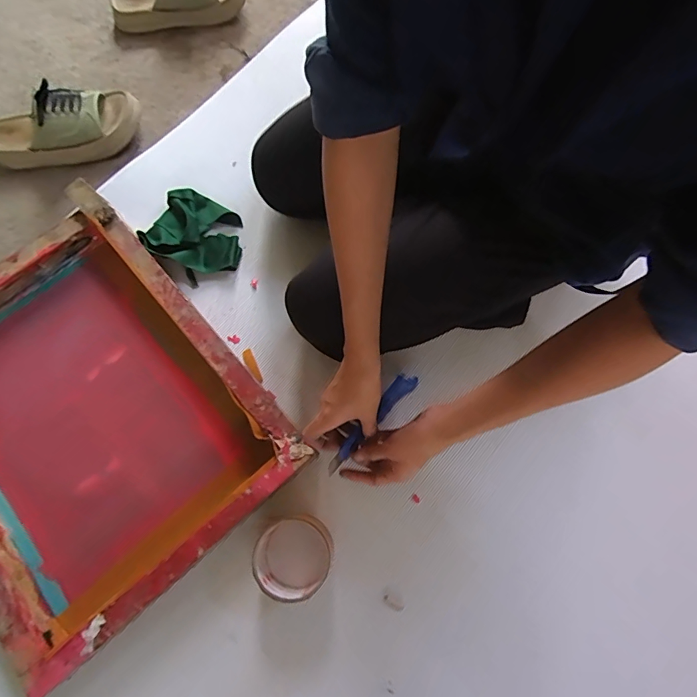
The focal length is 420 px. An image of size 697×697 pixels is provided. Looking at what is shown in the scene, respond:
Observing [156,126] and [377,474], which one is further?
[156,126]

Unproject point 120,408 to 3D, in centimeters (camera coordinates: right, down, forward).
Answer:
(-29.1, 7.7, 54.6)

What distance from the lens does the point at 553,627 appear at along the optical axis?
34.83 inches

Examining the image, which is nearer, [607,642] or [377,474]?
[377,474]

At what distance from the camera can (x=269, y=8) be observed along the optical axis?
0.784 metres

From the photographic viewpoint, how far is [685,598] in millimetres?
867

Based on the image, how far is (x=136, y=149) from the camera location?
0.716 m

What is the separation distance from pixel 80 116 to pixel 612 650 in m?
1.401

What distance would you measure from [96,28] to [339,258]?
810 millimetres

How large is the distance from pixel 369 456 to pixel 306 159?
39.9 centimetres

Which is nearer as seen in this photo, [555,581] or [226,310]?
[226,310]

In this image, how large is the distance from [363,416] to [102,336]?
0.385 meters

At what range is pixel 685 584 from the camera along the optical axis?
2.885ft

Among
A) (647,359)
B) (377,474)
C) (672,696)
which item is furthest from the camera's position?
(672,696)

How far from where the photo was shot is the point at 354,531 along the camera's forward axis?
526 mm

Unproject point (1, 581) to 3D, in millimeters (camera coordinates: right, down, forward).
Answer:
(-376, 254, 468)

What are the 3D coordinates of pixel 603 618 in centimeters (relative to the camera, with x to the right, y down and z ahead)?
(57.2, 60.5, 91.3)

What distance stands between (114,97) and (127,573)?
712 millimetres

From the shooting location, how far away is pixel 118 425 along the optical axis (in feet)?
1.767

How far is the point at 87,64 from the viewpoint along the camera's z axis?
784mm

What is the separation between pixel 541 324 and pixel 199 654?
553 millimetres

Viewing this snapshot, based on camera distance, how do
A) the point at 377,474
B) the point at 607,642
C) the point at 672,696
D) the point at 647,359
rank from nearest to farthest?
the point at 647,359
the point at 377,474
the point at 672,696
the point at 607,642

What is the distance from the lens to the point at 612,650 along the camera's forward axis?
0.854 metres
